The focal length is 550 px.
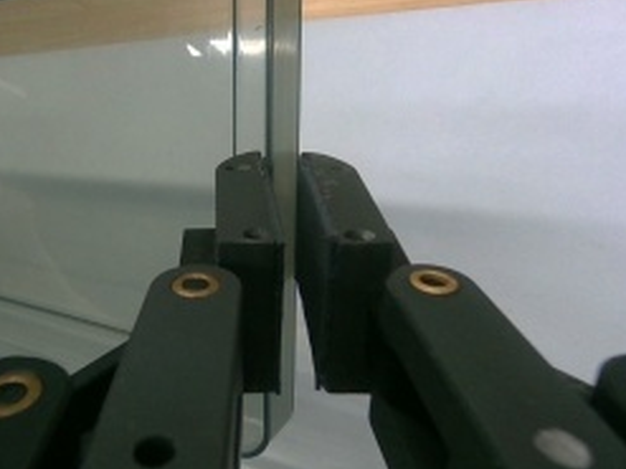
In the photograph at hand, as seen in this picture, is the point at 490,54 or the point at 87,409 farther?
the point at 490,54

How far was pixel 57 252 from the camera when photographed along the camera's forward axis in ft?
0.56

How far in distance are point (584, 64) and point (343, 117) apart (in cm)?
7.8

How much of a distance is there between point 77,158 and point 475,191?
0.397ft

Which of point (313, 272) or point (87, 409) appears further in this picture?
point (313, 272)

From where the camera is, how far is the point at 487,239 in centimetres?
16.0

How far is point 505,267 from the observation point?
0.508 feet

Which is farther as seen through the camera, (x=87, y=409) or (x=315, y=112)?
(x=315, y=112)

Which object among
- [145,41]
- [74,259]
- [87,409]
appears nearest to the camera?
[87,409]

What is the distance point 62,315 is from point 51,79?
0.08 meters

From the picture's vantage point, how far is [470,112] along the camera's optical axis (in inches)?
7.34

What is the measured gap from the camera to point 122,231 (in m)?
0.16

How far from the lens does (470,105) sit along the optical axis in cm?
18.8

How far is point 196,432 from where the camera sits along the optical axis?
5.0 cm

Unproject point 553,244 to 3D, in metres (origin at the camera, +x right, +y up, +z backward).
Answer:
(0.063, -0.002, -0.154)

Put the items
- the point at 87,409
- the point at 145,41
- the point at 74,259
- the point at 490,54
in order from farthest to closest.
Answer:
the point at 490,54 > the point at 74,259 > the point at 145,41 > the point at 87,409

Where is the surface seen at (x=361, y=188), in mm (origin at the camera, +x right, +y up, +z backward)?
(8, 8, -98)

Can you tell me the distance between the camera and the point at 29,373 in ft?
0.20

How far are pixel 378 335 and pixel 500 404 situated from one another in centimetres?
2.7

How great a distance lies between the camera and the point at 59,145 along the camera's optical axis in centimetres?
16.4

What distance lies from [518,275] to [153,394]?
0.12m

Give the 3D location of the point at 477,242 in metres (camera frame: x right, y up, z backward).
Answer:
(0.045, -0.002, -0.161)

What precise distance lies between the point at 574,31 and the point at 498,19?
0.086 ft
